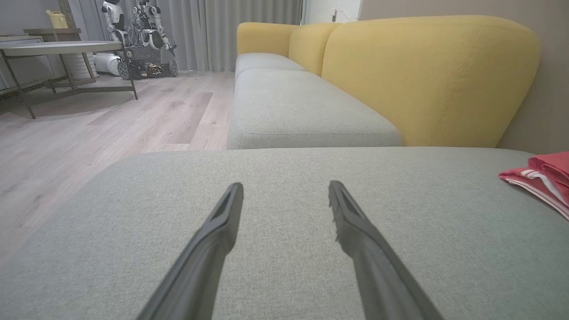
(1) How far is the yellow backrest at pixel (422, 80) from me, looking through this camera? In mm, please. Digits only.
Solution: 676
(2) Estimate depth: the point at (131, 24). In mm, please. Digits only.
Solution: 2710
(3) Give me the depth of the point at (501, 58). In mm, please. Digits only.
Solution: 545
